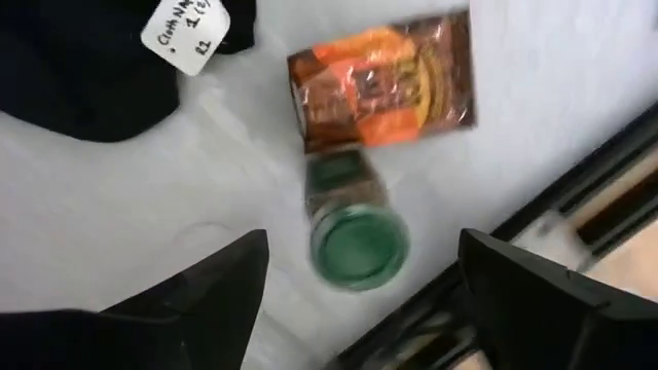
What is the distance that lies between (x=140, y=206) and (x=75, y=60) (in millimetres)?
103

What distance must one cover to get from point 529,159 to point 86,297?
0.37 m

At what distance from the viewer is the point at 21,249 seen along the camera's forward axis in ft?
0.81

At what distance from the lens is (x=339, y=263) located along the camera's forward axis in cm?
15.4

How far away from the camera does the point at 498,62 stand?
23.7 cm

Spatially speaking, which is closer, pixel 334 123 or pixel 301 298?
pixel 334 123

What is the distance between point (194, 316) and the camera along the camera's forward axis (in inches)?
2.35

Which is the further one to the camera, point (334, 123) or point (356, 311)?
point (356, 311)

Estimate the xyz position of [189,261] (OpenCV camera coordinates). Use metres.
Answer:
(-0.115, 0.060, 0.263)

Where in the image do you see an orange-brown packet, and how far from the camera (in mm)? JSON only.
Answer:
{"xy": [386, 83], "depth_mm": 227}

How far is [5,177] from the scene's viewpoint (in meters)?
0.23

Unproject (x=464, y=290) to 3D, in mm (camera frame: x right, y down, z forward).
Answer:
(94, 76, 243)

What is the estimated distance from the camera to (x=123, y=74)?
0.20m

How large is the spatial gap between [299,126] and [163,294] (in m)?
0.18

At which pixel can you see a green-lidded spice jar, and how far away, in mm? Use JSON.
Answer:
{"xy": [358, 242], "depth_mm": 151}

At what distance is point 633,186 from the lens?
0.870 ft

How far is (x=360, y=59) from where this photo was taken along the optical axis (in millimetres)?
218

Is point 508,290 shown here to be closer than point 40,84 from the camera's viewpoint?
Yes

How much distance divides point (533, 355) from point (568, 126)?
0.802ft
